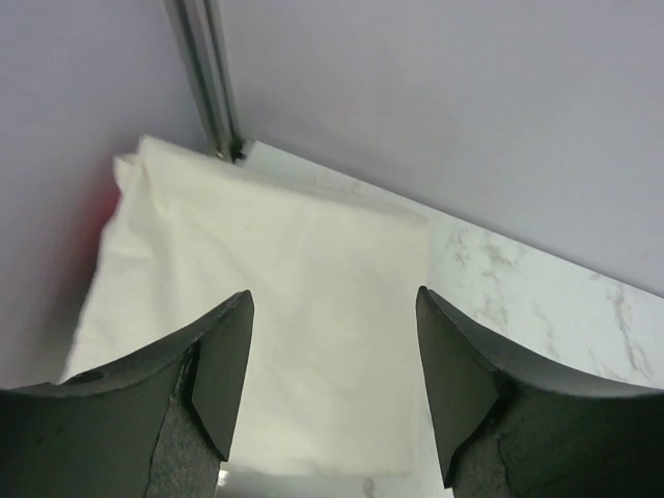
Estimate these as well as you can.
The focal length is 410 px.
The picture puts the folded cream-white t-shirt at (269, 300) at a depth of 309 millimetres.
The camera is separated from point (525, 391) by 65 millimetres.
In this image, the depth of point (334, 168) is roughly 497 millimetres.
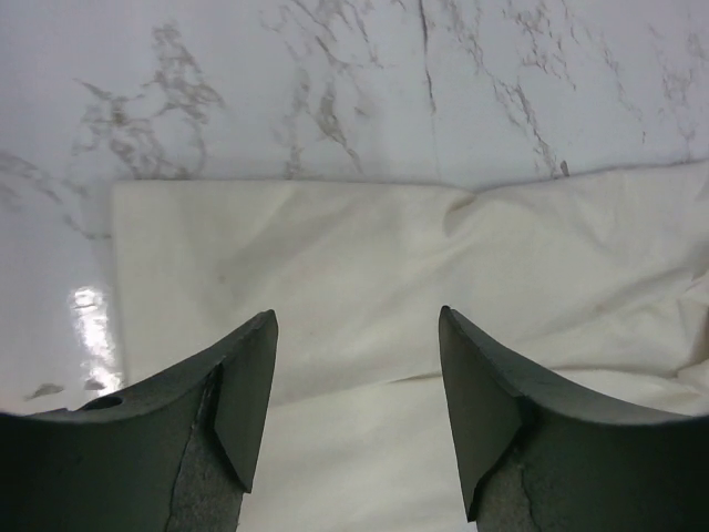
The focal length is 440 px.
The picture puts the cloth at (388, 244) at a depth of 276 millimetres.
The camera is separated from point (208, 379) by 87 millimetres.
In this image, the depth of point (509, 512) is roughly 81 millimetres.
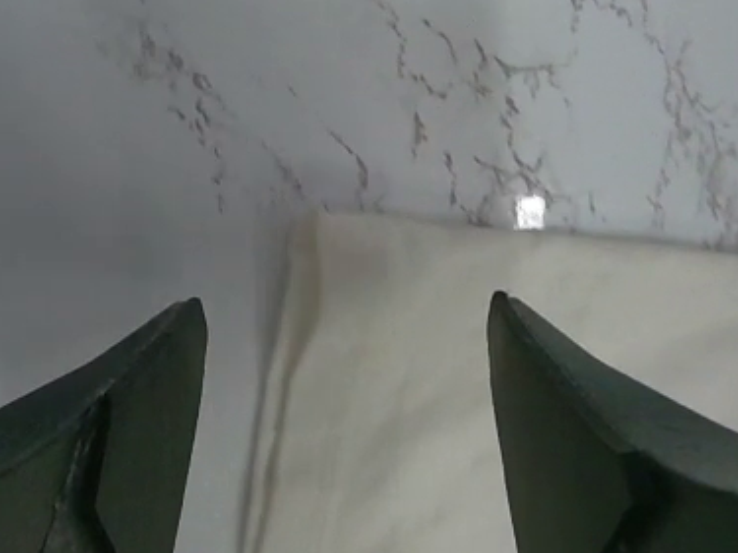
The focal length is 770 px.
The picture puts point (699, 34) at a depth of 199 millimetres.
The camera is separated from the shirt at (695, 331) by 220 millimetres.
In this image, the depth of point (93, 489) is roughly 86 millimetres.
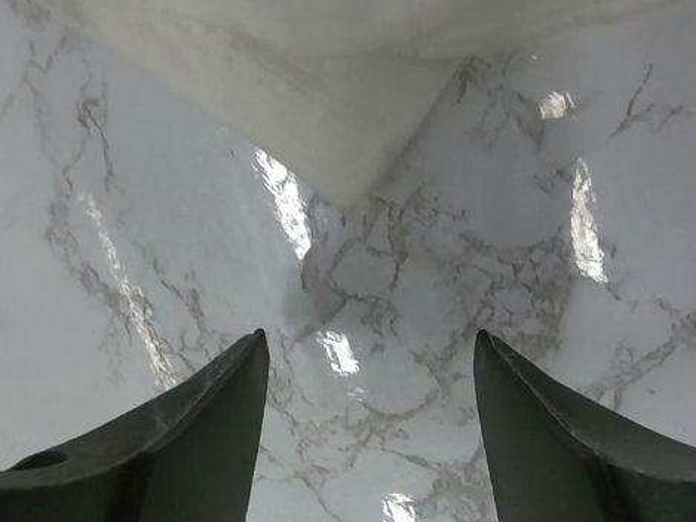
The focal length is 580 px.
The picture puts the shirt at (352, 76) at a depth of 140 millimetres.
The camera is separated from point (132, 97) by 153 millimetres.
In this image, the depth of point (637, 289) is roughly 143 millimetres.
